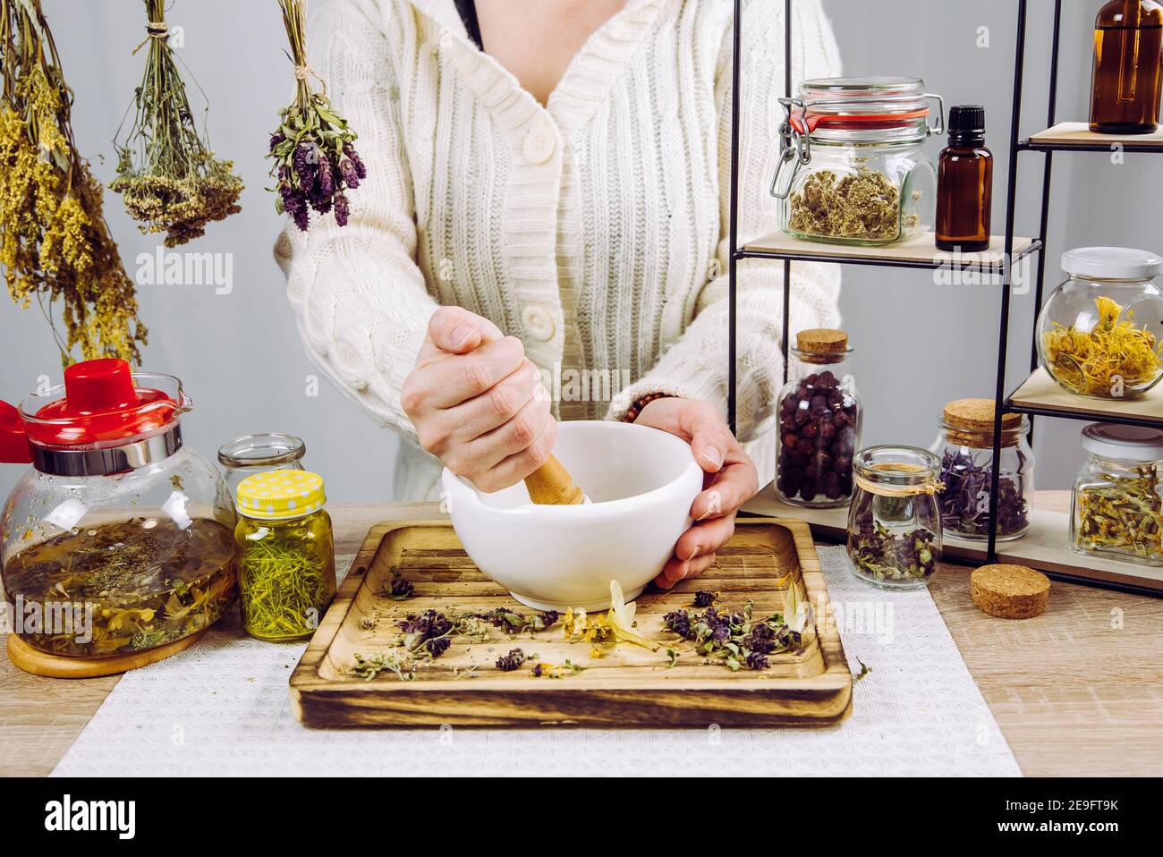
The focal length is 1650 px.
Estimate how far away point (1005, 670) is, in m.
0.881
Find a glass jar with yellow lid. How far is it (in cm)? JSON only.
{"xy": [284, 554], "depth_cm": 91.9}
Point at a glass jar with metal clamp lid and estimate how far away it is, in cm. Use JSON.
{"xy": [857, 161], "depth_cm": 97.3}
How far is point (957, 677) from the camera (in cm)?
87.3
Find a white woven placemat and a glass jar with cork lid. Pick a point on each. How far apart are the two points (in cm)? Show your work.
White woven placemat: pixel (263, 729), depth ≈ 84.9 cm
Glass jar with cork lid: pixel (818, 421), depth ≈ 104.8 cm
Difference across the image ≈ 35.2 cm
Depth difference = 104.8 − 84.9 = 19.9 cm
Straight-line distance = √(difference across the image² + depth difference²) = √(35.2² + 19.9²) = 40.4 cm
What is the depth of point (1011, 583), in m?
0.937
